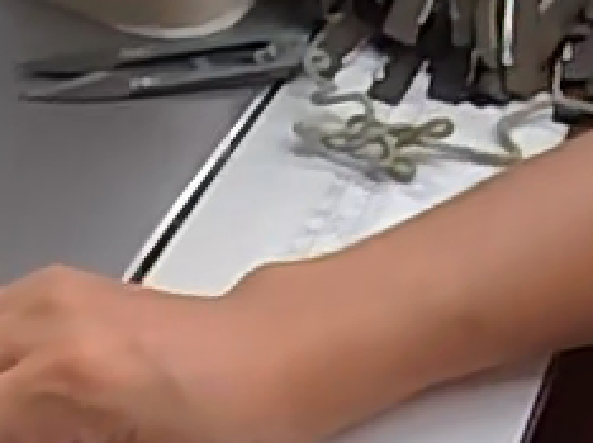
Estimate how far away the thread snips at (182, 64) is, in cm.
51.5
